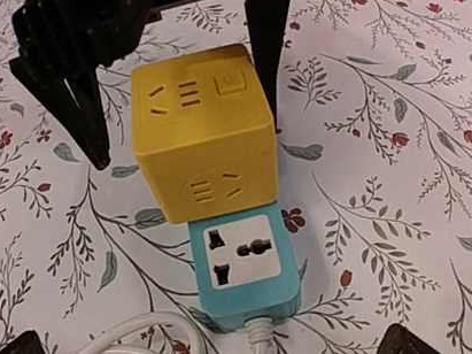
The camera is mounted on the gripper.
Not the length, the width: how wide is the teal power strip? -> 1.9 in
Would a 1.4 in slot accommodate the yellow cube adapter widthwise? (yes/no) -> No
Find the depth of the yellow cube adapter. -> 6.1 in
